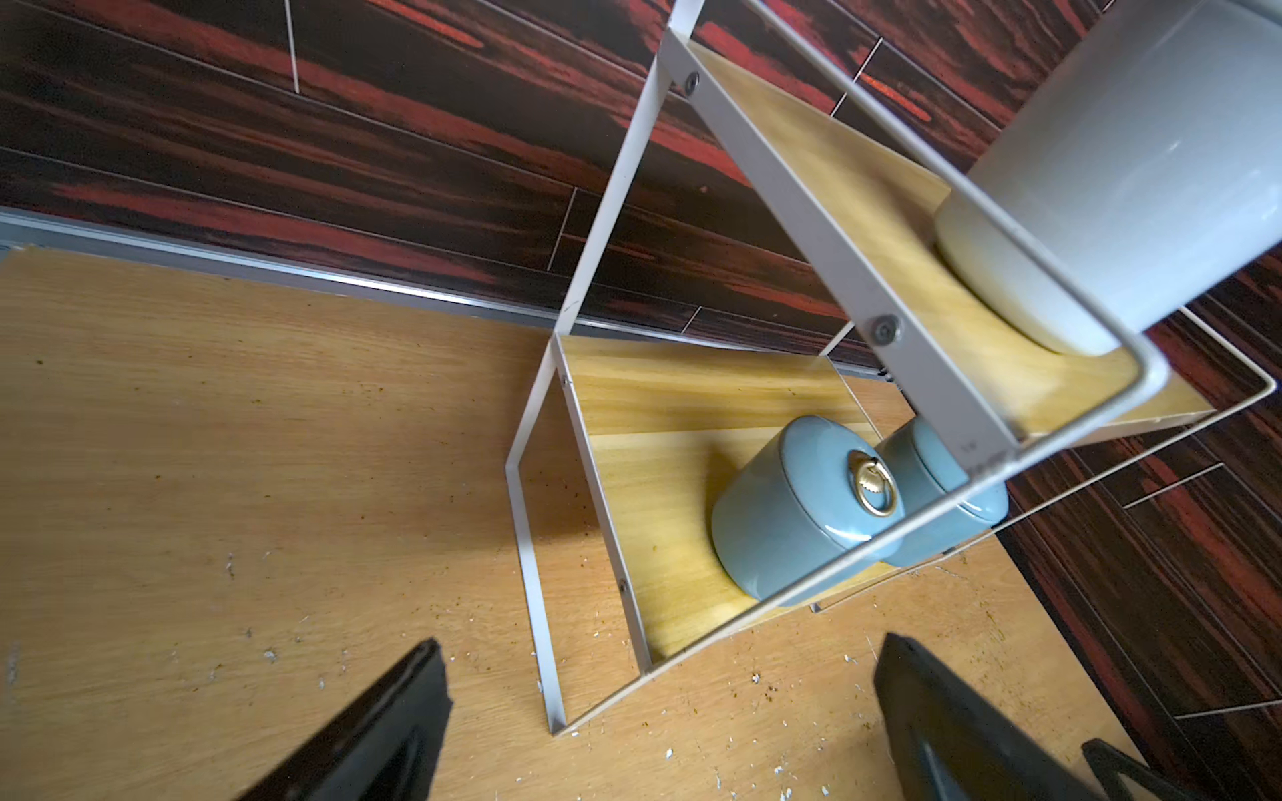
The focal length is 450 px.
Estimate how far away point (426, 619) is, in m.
0.317
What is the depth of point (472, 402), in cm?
43.8
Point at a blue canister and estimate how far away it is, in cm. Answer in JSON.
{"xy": [812, 496], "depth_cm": 20.3}
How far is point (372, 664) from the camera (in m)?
0.289
